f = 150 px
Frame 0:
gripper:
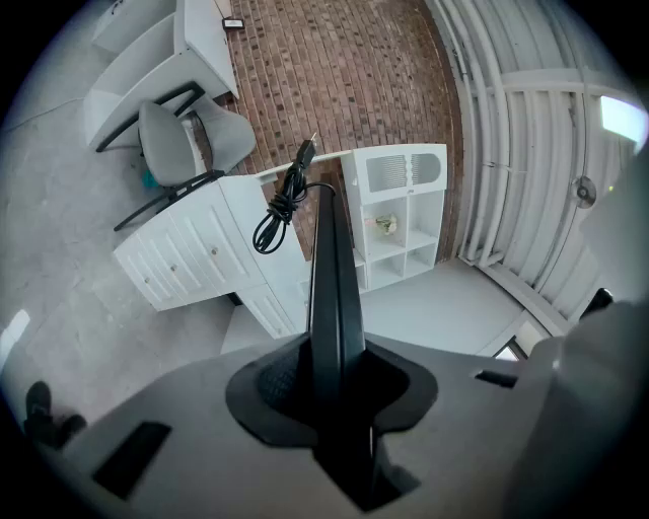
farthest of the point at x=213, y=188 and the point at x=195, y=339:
the point at x=195, y=339
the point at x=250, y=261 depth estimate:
0.511 meters
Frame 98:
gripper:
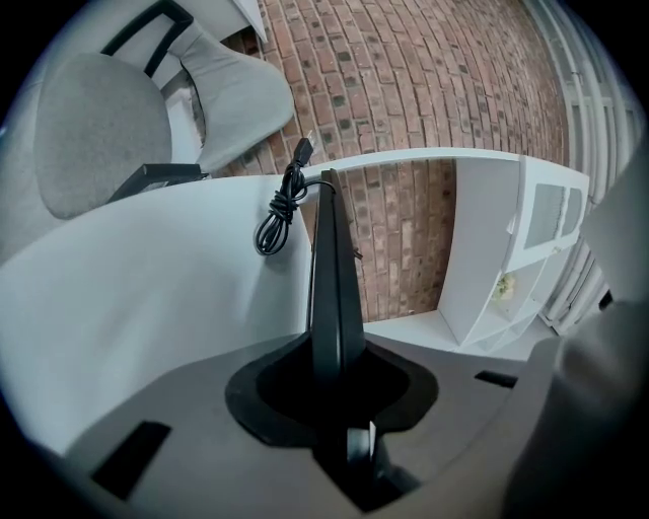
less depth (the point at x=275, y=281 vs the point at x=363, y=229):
the point at x=275, y=281
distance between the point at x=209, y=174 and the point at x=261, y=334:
0.310 meters
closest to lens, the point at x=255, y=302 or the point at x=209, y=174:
the point at x=255, y=302
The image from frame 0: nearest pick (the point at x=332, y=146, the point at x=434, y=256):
the point at x=332, y=146
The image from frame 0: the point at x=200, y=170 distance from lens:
0.798 meters
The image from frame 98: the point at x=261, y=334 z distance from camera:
0.135 meters
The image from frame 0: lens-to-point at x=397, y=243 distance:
1.142 meters
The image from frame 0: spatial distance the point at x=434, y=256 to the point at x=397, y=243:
0.400 meters
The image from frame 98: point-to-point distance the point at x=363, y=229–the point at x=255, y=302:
0.531 meters
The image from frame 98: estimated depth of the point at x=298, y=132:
0.431 meters
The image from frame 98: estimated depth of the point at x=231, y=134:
0.299 meters
